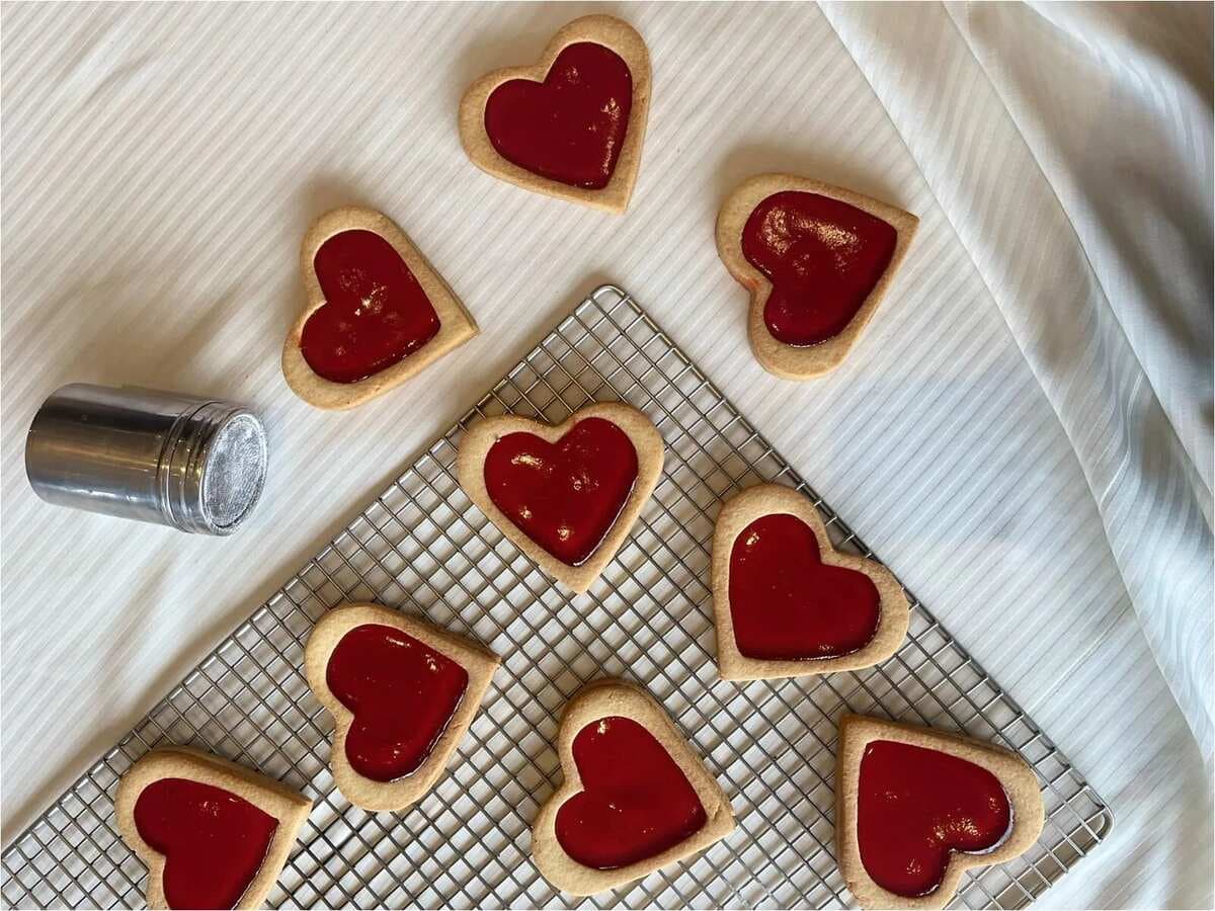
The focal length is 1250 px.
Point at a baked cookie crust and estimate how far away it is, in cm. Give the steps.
Location: (571, 784)
Endpoints: (590, 894), (649, 694)
Span in pixels = √((649 − 590)² + (894 − 694)²) = 209 px
True span ≈ 7.9 cm
Depth = focal length × true span ÷ span in pixels = 1250 × 7.9 ÷ 209 = 47.2 cm
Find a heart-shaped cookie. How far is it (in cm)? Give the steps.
Location: (625, 795)
Endpoints: (600, 889), (646, 692)
Span in pixels = √((646 − 600)² + (889 − 692)²) = 202 px
True span ≈ 7.7 cm
Depth = focal length × true span ÷ span in pixels = 1250 × 7.7 ÷ 202 = 47.6 cm
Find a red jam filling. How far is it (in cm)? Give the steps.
Location: (815, 262)
Endpoints: (812, 344), (816, 193)
Span in pixels = √((816 − 812)² + (344 − 193)²) = 151 px
True span ≈ 5.7 cm
Depth = focal length × true span ÷ span in pixels = 1250 × 5.7 ÷ 151 = 47.2 cm
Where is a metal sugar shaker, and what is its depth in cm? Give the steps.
Location: (147, 456)
Endpoints: (25, 438), (263, 473)
Span in pixels = √((263 − 25)² + (473 − 438)²) = 241 px
True span ≈ 8.9 cm
Depth = focal length × true span ÷ span in pixels = 1250 × 8.9 ÷ 241 = 46.2 cm
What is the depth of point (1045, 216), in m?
0.453
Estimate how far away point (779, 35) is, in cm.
48.0
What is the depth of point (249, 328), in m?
0.497
